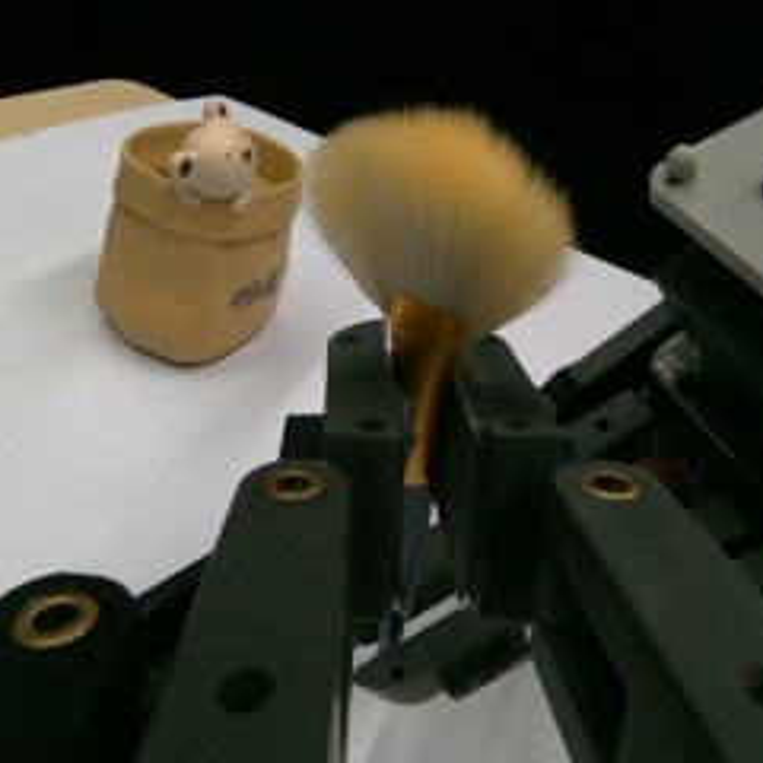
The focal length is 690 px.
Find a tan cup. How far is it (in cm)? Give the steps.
Pixel: (195, 262)
Edges: (109, 227), (288, 260)
Size in pixels = sqrt((288 - 109)^2 + (260 - 227)^2) = 182 px
Actual size ≈ 7.2 cm
Distance from the camera = focal length * actual size / size in pixels = 690 * 7.2 / 182 = 27.3 cm
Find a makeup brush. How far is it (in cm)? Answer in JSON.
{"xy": [437, 214], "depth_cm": 8.9}
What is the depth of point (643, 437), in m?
0.168
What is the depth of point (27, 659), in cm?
5.4
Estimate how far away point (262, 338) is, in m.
0.324
